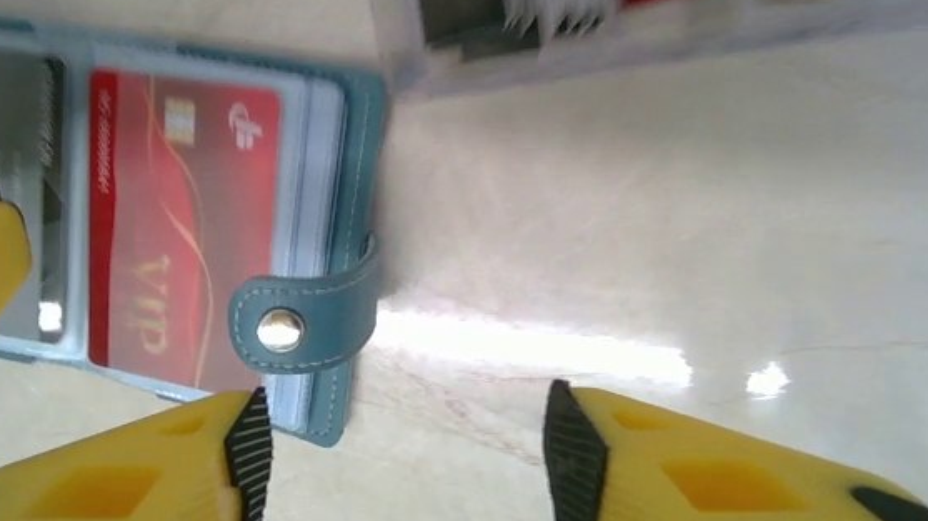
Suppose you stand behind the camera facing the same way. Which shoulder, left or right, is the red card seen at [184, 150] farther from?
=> right
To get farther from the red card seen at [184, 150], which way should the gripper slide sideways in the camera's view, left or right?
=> right
